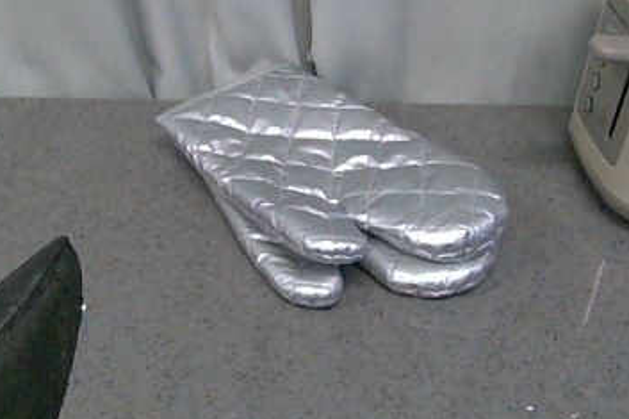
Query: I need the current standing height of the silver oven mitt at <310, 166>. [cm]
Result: 5.0
